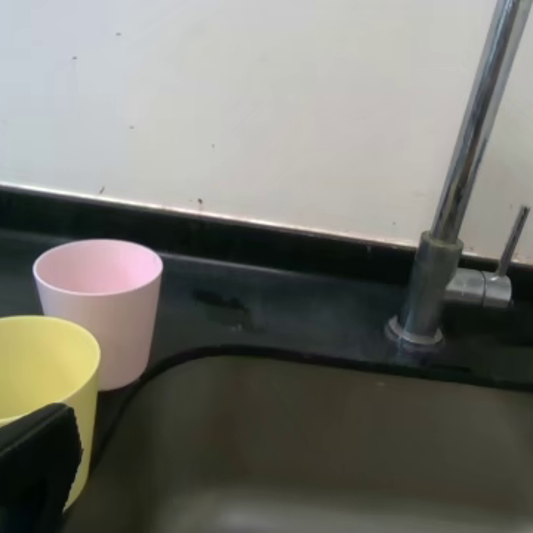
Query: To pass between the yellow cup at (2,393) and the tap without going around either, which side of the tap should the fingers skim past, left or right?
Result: left
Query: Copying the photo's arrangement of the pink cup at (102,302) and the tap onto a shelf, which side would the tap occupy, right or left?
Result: right
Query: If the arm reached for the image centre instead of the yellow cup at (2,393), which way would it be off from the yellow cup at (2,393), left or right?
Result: right
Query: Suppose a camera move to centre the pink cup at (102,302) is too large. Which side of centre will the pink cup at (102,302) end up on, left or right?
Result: right
